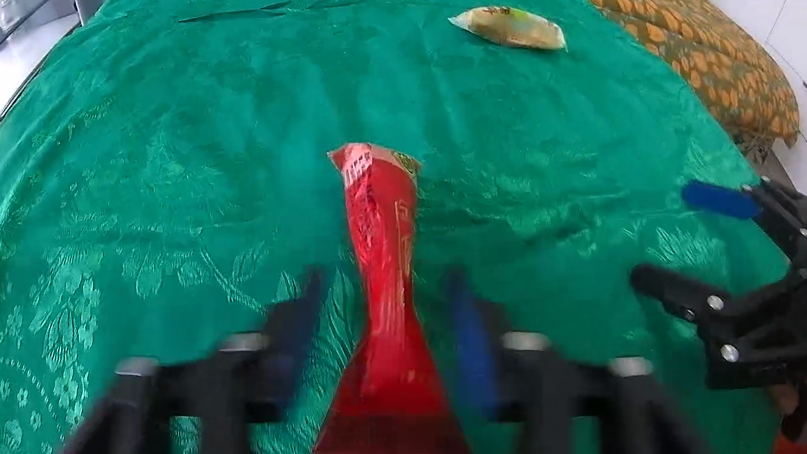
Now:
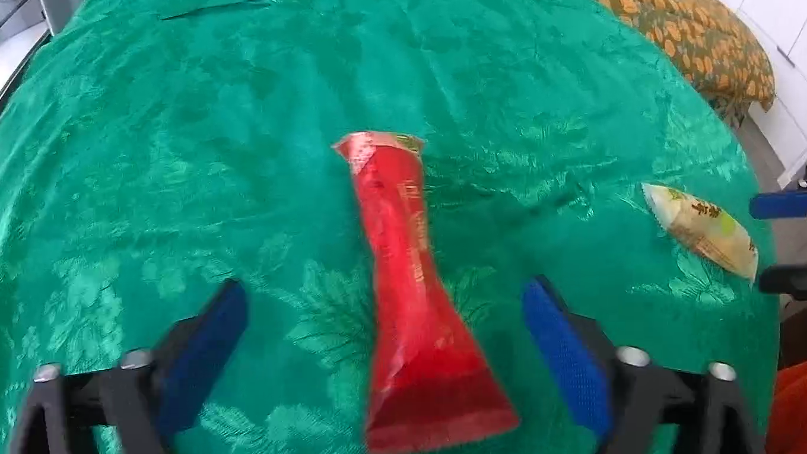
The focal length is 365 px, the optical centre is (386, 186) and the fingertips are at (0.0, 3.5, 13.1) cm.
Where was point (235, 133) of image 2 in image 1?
[230, 140]
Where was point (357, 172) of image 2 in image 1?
[350, 184]
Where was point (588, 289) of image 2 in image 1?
[579, 330]
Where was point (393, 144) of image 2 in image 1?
[390, 160]
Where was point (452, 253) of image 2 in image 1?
[433, 282]
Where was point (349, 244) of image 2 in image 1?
[330, 260]
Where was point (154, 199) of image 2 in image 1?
[144, 197]
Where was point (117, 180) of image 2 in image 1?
[113, 175]
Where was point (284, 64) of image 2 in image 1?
[289, 75]
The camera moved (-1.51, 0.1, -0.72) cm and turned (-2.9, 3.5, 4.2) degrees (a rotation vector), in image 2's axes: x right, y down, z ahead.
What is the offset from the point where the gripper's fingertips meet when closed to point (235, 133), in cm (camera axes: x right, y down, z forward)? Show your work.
Match in image 1: (230, 140)
Lens distortion: small
With the camera's turn undone = (230, 140) rotated by (2.9, -3.5, -4.2) degrees = (198, 132)
Disparity in x = 198 - 235 = -37 px
Pixels from centre = 198 - 386 = -188 px
Depth = (focal length * move right - pixels from centre * move ahead) / disparity = (365 * (-1.51) - (-188) * (-0.72)) / (-37) = (-551.15 - 135.36) / (-37) = -686.51 / (-37) = 18.6 cm
Right of the camera ~ -8.2 cm
Down from the camera ~ -2.9 cm
Offset = (right, down, depth) - fingertips = (-8.2, -2.9, 18.6) - (0.0, 3.5, 13.1) = (-8.2, -6.4, 5.5) cm
Between the fingers? no
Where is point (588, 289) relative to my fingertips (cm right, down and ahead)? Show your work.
Match in image 1: (579, 330)
Lens distortion: significant, but it mostly cancels in the depth
With the camera's turn undone = (579, 330) rotated by (2.9, -3.5, -4.2) degrees = (557, 292)
Disparity in x = 557 - 588 = -31 px
Pixels from centre = 557 - 386 = 171 px
Depth = (focal length * move right - pixels from centre * move ahead) / disparity = (365 * (-1.51) - 171 * (-0.72)) / (-31) = (-551.15 - (-123.12)) / (-31) = -428.03 / (-31) = 13.8 cm
Right of the camera ~ 8.8 cm
Down from the camera ~ 4.5 cm
Offset = (right, down, depth) - fingertips = (8.8, 4.5, 13.8) - (0.0, 3.5, 13.1) = (8.8, 1.0, 0.7) cm
Between the fingers? no
